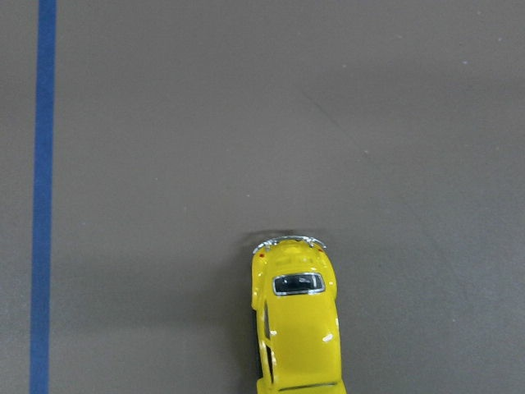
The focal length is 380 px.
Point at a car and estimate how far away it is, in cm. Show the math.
Position in the image: (294, 285)
Edge pixels: (256, 318), (336, 313)
Span in pixels = sqrt((336 - 256)^2 + (318 - 313)^2) = 80 px
Physical span: about 4.2 cm
Distance from the camera = focal length * physical span / span in pixels = 380 * 4.2 / 80 = 19.9 cm
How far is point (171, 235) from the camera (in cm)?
22.1
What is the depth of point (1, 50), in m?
0.221
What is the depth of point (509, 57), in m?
0.243
